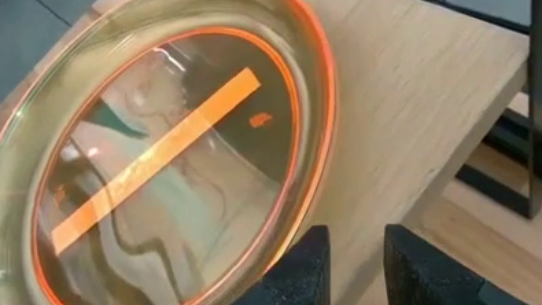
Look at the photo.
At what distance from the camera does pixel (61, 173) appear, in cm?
19.0 centimetres.
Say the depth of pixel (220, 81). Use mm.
173 millimetres.
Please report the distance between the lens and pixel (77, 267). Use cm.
16.8 centimetres.
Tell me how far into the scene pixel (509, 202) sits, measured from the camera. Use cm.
23.7 centimetres.
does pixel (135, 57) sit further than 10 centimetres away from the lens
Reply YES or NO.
YES.
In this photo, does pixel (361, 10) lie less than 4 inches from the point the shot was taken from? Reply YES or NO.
NO.
